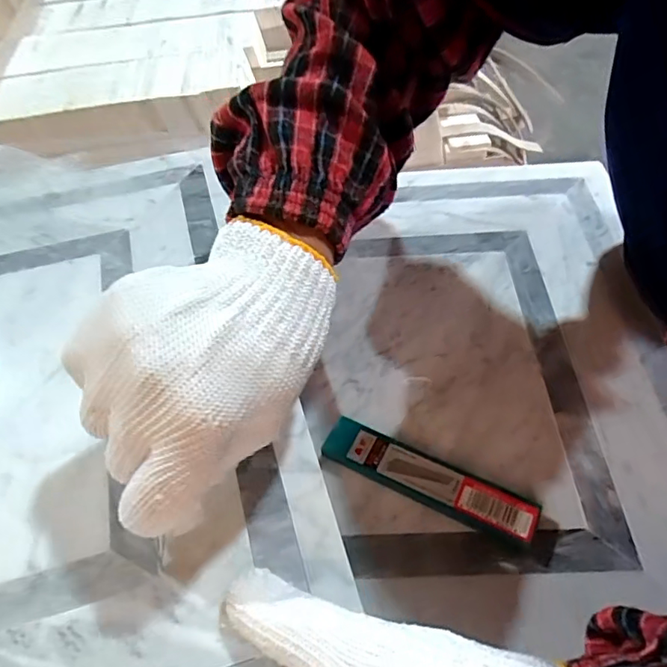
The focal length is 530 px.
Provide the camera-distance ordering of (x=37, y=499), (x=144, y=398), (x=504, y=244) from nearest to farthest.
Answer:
(x=144, y=398)
(x=37, y=499)
(x=504, y=244)

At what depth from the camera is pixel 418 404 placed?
310mm

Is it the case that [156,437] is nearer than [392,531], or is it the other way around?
[156,437]

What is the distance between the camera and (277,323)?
0.214 meters

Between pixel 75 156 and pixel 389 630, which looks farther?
pixel 75 156

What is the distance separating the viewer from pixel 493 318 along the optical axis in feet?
1.140

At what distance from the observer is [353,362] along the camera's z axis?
33.3cm

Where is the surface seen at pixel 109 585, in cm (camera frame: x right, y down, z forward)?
(-9.8, 11.0, 22.9)

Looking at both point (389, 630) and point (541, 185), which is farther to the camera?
point (541, 185)

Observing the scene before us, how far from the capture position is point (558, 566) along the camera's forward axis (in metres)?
0.252

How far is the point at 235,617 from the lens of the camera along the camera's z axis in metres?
0.208

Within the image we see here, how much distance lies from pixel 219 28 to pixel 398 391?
1.066 metres

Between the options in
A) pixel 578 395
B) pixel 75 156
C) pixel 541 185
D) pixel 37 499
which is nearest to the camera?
pixel 37 499

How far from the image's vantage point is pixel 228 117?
0.891ft

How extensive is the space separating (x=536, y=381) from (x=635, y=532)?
9.2 cm

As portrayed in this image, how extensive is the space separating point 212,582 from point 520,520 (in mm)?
147

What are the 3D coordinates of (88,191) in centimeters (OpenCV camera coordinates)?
(-18.7, -10.9, 40.2)

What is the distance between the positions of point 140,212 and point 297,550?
0.266 metres

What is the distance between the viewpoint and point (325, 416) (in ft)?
1.020

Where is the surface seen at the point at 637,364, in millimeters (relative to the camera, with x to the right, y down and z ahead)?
(182, 19, 315)

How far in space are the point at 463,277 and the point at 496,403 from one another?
0.104 meters

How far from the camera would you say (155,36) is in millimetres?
1086

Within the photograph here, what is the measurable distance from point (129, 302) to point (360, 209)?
11.6cm
